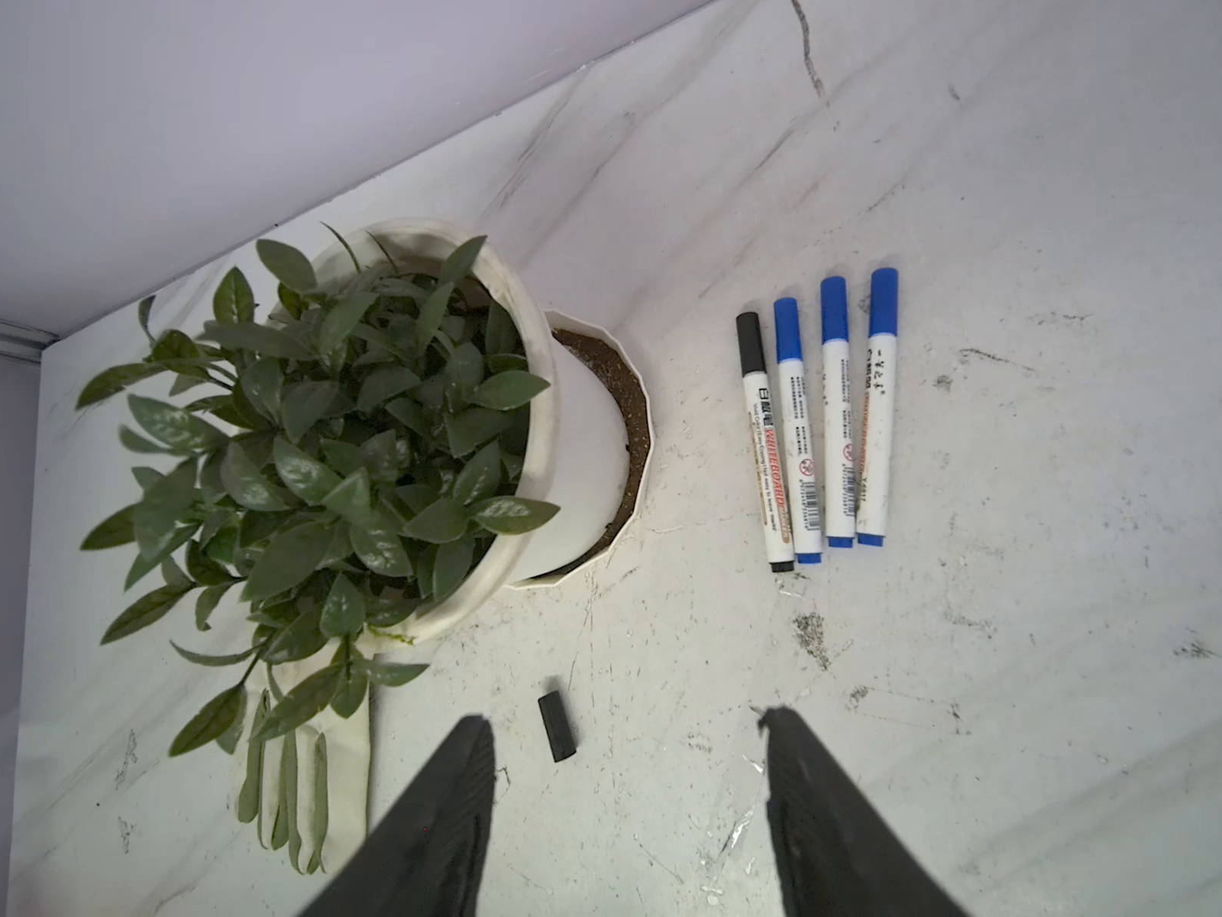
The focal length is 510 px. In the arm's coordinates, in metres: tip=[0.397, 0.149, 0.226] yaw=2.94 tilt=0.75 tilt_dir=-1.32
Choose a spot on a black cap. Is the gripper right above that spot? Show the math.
Black cap: pixel (751, 338)
Going straight down, the gripper lands at: (757, 612)
Error right in the image ≈ 0.007 m
Error up in the image ≈ 0.142 m
Image right, in the arm's axes = (cos(yaw), sin(yaw)) = (cos(2.94), sin(2.94)) = (-0.980, 0.200)
Image up, in the arm's axes = (-sin(yaw), cos(yaw)) = (-0.200, -0.980)
Move = error right × image right + error up × image up = 0.007 × (-0.980, 0.200) + 0.142 × (-0.200, -0.980) = (-0.035, -0.138) m
Target = tip + move = (0.397, 0.149) + (-0.035, -0.138) = (0.362, 0.011) m
Distance to move = √((-0.035)² + (-0.138)²) = 0.142 m
Lined up (within 0.02 m)? 0.142 ≥ 0.02, so no
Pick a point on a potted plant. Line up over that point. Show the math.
Potted plant: pixel (389, 437)
Going straight down, the gripper lands at: (757, 612)
Error right in the image ≈ -0.087 m
Error up in the image ≈ 0.065 m
Image right, in the arm's axes = (cos(yaw), sin(yaw)) = (cos(2.94), sin(2.94)) = (-0.980, 0.200)
Image up, in the arm's axes = (-sin(yaw), cos(yaw)) = (-0.200, -0.980)
Move = error right × image right + error up × image up = -0.087 × (-0.980, 0.200) + 0.065 × (-0.200, -0.980) = (0.072, -0.081) m
Target = tip + move = (0.397, 0.149) + (0.072, -0.081) = (0.469, 0.068) m
Distance to move = √(0.072² + (-0.081)²) = 0.108 m
Lined up already (within 0.02 m)? 0.108 ≥ 0.02, so no
